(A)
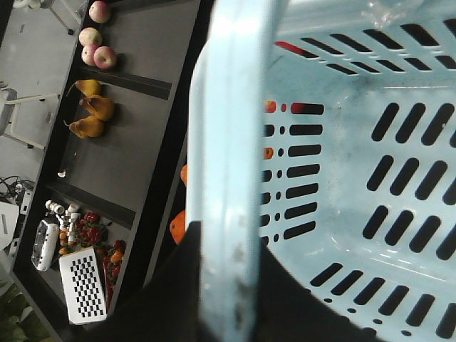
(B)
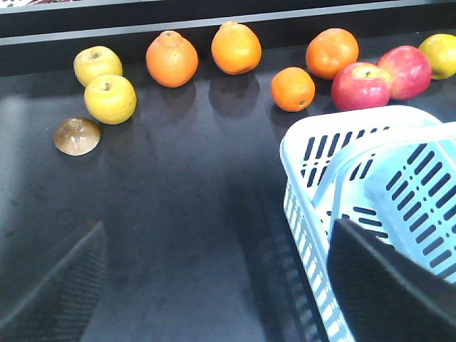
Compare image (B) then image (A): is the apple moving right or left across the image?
left
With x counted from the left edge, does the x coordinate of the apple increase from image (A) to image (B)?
yes
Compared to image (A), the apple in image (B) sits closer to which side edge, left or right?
right
